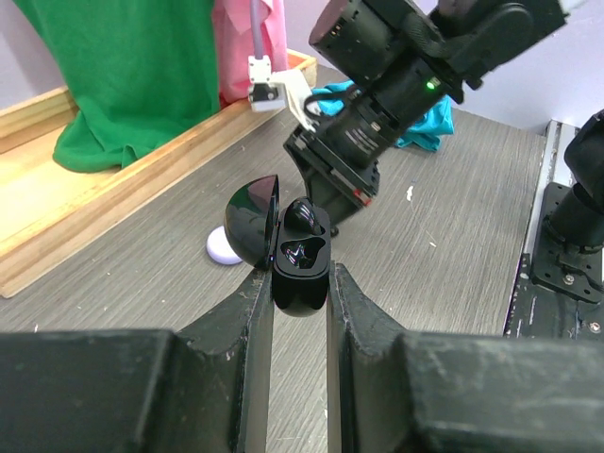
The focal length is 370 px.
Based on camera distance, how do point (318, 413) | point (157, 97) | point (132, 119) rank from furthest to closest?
point (132, 119)
point (157, 97)
point (318, 413)

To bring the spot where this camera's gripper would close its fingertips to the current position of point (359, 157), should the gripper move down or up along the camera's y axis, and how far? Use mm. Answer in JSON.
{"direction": "up", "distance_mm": 81}

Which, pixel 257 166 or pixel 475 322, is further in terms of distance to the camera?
pixel 257 166

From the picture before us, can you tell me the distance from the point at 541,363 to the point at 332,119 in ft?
1.147

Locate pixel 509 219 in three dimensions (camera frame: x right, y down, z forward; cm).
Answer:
(27.0, -1.1, 47.9)

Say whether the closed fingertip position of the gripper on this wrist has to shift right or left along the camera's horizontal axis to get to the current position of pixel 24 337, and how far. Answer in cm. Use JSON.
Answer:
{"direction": "left", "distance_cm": 2.4}

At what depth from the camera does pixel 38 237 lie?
349 mm

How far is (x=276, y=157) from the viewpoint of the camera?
1.756ft

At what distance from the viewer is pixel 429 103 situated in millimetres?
302

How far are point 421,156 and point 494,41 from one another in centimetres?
31.8

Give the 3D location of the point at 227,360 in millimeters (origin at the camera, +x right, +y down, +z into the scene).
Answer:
(-12, 22, 60)

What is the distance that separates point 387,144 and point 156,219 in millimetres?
278

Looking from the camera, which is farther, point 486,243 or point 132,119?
point 132,119

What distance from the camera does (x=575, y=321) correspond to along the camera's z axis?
37.5cm

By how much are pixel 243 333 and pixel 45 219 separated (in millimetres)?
367

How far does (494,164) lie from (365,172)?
12.54 inches

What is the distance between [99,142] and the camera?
0.509 metres

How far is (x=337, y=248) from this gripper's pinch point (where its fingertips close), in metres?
0.280

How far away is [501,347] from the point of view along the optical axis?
0.034 m

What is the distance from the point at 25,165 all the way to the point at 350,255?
436 mm

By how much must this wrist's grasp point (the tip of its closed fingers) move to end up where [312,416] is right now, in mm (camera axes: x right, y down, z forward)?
(11, 137, 151)

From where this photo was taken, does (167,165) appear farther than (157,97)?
No

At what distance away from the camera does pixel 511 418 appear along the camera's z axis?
0.030 m

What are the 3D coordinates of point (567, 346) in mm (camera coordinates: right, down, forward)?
(24, 11, 34)

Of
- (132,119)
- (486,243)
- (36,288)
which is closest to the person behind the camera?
(36,288)

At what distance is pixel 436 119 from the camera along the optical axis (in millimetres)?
537

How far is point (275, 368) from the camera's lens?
32.6cm
